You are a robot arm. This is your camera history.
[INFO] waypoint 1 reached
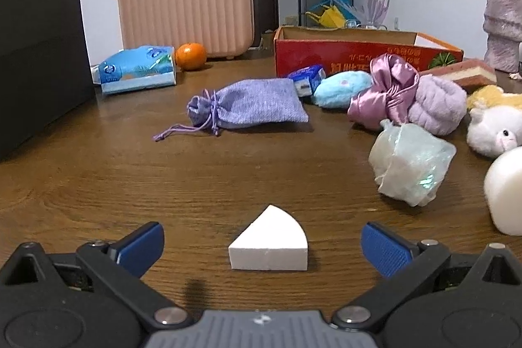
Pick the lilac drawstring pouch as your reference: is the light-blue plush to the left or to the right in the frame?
Right.
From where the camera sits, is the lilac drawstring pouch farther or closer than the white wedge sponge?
Farther.
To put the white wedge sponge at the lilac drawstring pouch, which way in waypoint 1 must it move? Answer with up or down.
Up.
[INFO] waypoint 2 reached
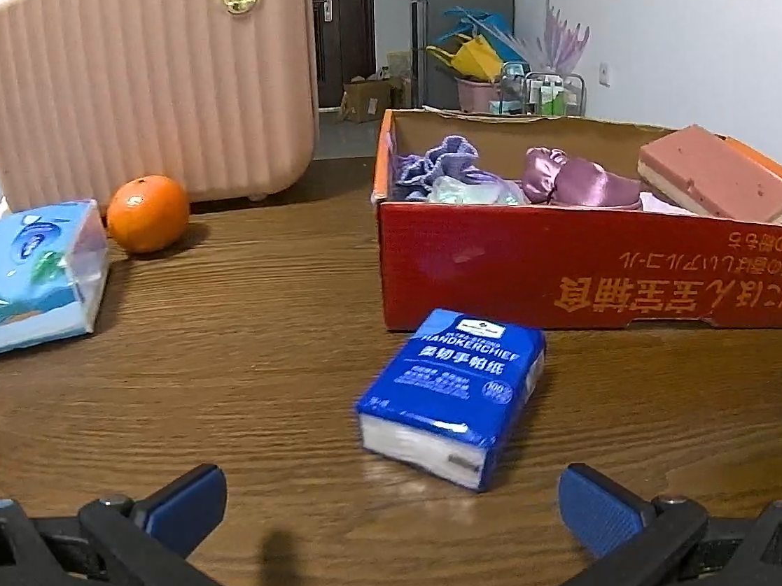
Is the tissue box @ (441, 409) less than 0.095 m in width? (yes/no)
Yes.
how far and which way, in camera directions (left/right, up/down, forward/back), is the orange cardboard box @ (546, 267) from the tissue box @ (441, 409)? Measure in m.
Right: 0.06 m, up: 0.06 m, forward: 0.06 m.
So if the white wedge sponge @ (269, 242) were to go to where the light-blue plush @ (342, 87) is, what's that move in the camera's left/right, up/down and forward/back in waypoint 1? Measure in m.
Right: 0.09 m, up: 0.12 m, forward: 0.20 m.
